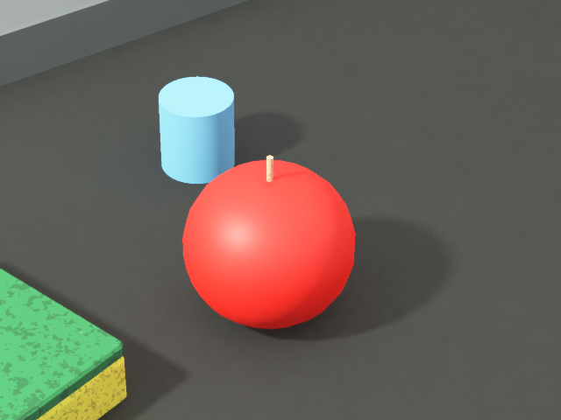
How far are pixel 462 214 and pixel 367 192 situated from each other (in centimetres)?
4.3

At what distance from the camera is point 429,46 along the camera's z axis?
743 mm

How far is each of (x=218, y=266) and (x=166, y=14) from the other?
0.813 feet

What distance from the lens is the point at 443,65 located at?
2.392 ft

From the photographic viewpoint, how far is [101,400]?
0.523 metres

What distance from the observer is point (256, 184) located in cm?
54.3

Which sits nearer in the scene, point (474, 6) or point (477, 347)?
point (477, 347)

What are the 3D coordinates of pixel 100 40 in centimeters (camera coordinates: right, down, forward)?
(-9.0, -8.4, 73.2)

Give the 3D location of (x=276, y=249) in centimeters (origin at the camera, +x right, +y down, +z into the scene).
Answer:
(-0.1, 1.4, 53.0)

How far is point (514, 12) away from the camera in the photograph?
77.2cm

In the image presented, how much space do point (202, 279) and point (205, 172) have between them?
0.107 meters

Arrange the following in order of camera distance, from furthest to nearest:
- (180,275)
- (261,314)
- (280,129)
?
(280,129) → (180,275) → (261,314)

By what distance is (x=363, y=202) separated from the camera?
0.636 m

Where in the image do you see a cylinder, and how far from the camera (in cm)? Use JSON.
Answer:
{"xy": [196, 129], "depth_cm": 62.9}

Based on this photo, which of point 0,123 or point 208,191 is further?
point 0,123

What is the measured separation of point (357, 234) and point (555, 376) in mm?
111

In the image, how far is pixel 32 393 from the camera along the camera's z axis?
50.0cm

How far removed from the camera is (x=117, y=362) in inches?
20.62
